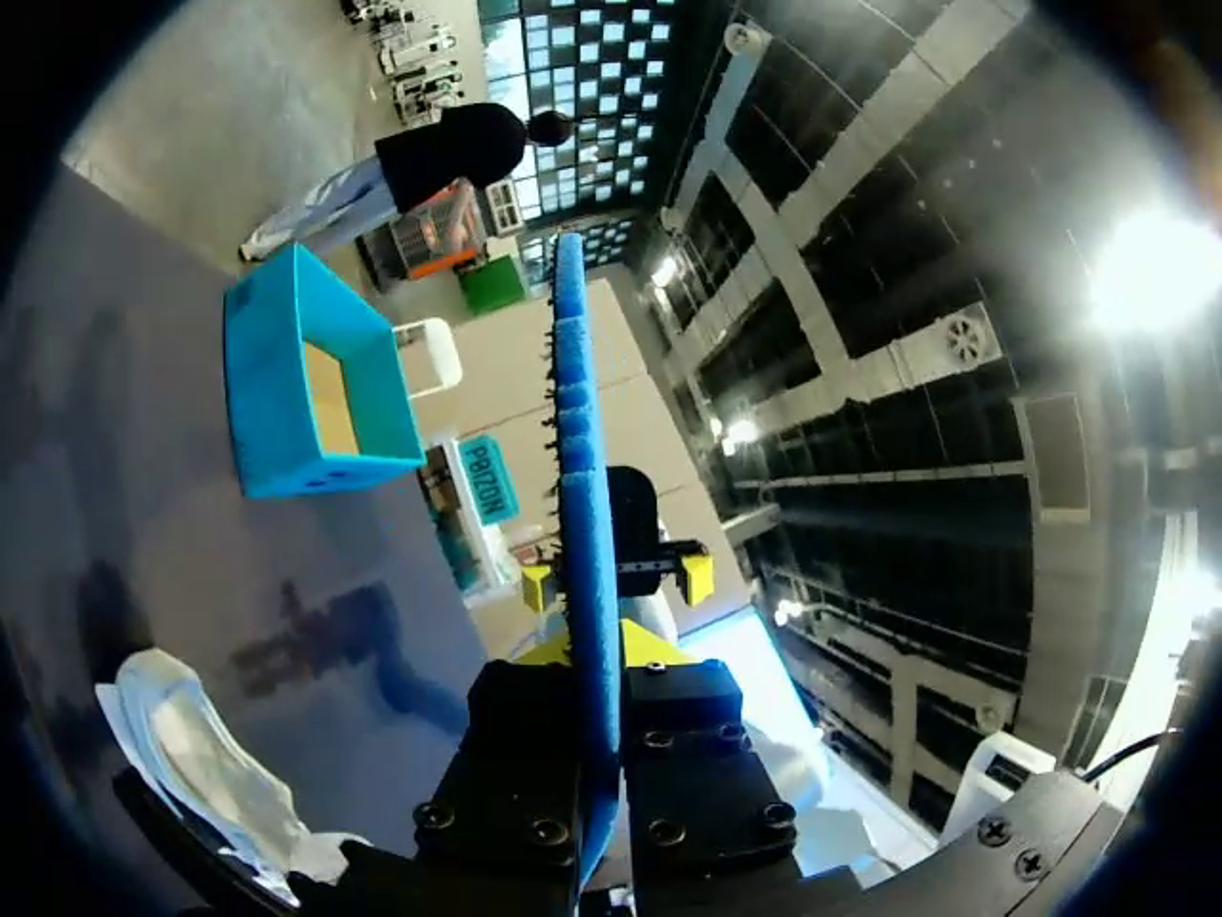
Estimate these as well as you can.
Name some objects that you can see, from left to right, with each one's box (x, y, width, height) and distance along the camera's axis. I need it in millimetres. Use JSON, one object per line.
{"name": "blue box", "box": [223, 245, 203, 254], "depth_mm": 337}
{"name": "white chair", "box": [393, 317, 69, 82], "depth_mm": 2040}

